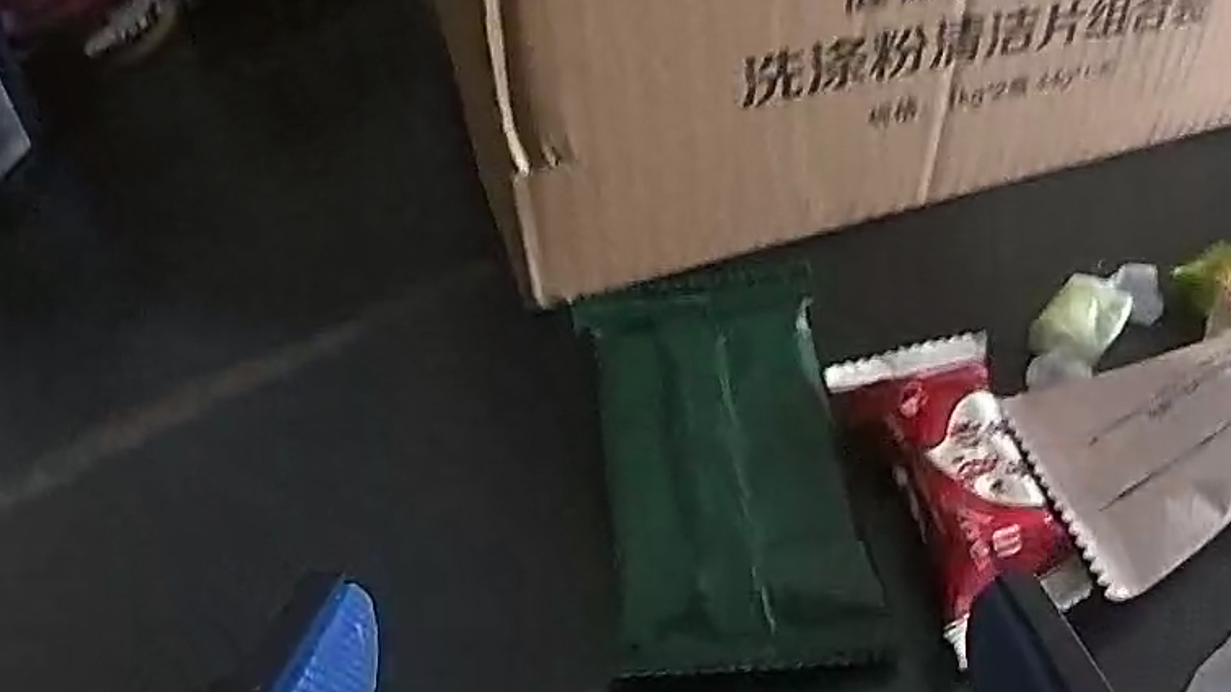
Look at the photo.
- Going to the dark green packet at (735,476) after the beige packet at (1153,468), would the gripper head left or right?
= left
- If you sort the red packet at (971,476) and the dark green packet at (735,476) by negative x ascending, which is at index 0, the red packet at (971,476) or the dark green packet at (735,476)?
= the red packet
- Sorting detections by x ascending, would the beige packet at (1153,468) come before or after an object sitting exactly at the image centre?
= after
